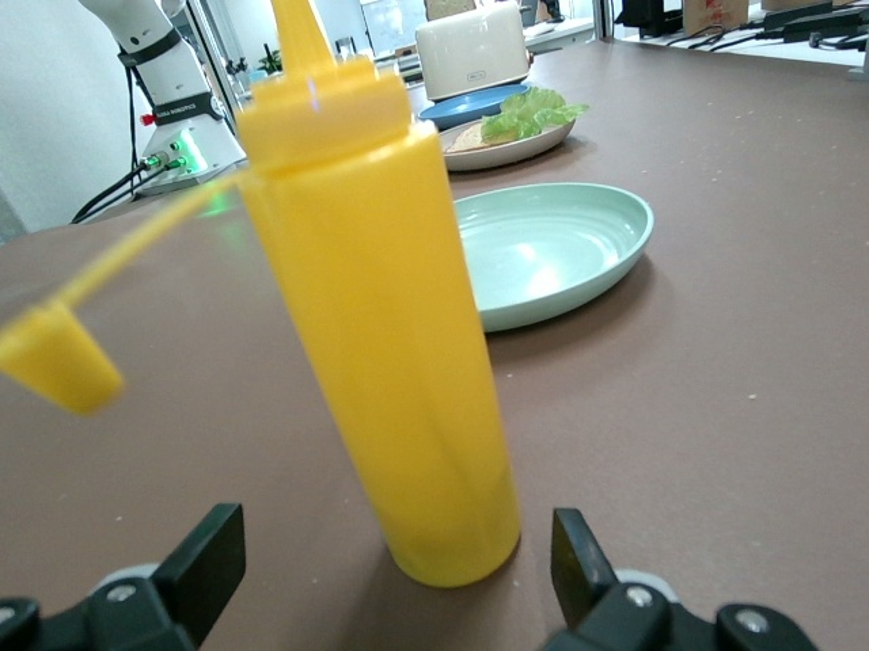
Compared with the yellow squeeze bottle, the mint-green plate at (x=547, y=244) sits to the right in the photo.
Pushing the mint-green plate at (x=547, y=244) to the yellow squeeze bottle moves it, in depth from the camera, closer
